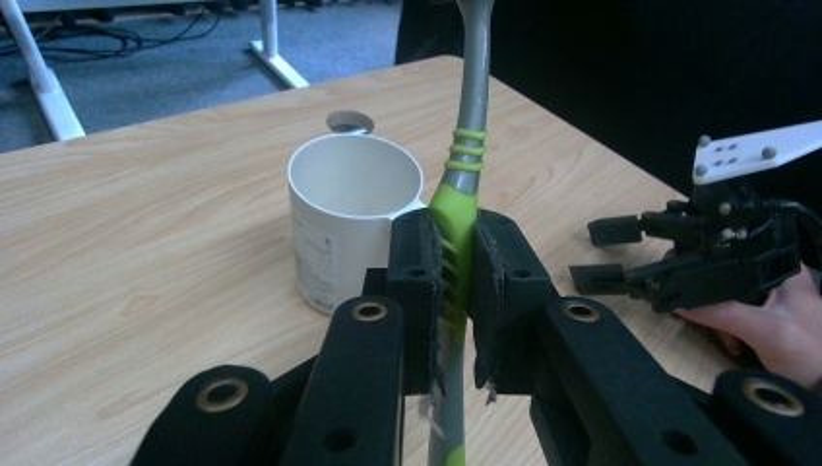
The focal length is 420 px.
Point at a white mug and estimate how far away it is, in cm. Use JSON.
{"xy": [349, 228], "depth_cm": 21.4}
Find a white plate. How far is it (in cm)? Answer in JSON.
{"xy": [760, 150], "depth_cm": 24.2}
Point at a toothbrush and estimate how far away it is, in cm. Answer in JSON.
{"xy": [460, 208], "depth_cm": 9.9}
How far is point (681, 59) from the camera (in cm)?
106.5
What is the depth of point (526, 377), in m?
0.083
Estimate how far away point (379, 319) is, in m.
0.071
